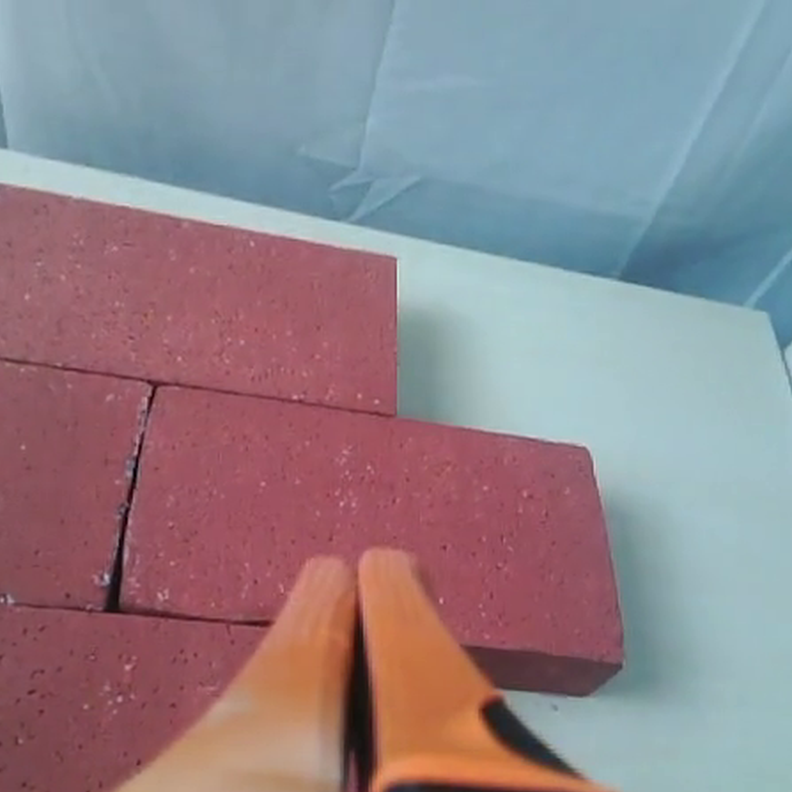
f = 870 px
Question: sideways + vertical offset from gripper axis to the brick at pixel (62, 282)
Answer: 15.3 cm to the left, 3.5 cm down.

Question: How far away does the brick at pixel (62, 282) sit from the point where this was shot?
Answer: 45.6 cm.

